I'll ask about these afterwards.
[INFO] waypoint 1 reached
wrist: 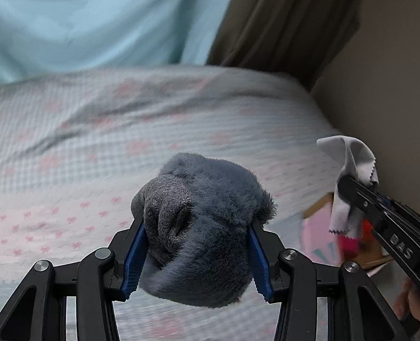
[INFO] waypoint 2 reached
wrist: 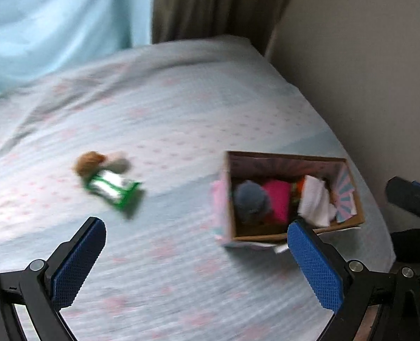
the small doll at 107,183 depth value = 43 cm
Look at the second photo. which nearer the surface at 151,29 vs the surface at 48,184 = the surface at 48,184
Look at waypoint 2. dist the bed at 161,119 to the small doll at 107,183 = 22 cm
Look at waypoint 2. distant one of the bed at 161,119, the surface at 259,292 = the bed at 161,119
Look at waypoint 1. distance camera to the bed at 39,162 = 34 cm
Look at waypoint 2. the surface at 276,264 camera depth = 42 cm
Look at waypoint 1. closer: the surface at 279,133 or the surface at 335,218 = the surface at 335,218
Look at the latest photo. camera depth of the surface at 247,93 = 65 cm
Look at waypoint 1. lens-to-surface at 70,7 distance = 45 cm
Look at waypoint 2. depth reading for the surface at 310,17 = 64 cm
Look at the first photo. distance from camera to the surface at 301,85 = 81 cm
